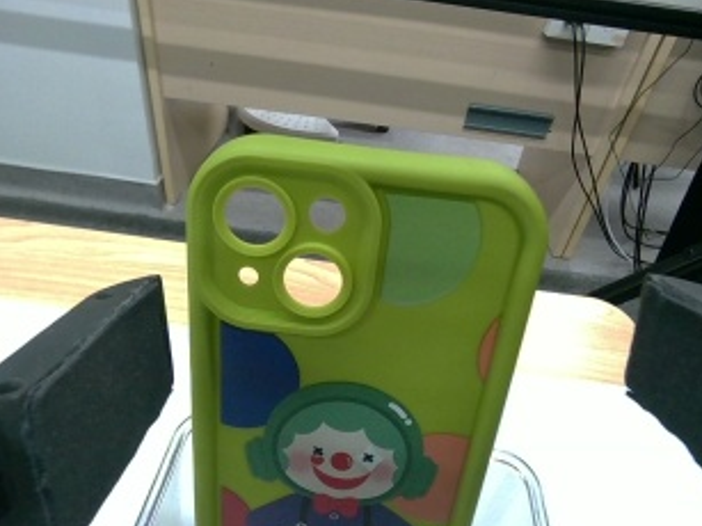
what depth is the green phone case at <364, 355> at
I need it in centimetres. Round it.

Close to 12 cm.

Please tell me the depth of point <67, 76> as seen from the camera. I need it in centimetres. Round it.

124 cm, roughly.

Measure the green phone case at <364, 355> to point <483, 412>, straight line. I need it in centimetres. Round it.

I'd say 3 cm.

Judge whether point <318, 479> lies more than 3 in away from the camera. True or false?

True.

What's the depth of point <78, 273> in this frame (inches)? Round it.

The camera is 12 in from point <78, 273>.

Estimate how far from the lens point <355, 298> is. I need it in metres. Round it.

Maybe 0.11 m.

